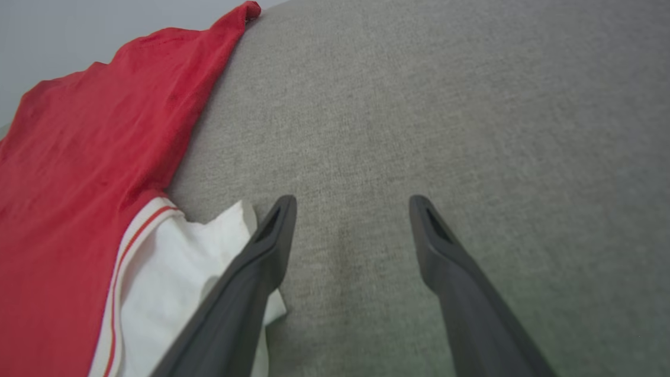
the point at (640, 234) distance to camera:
97 mm
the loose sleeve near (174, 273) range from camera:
127 mm
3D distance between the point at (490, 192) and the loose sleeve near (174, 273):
143 mm
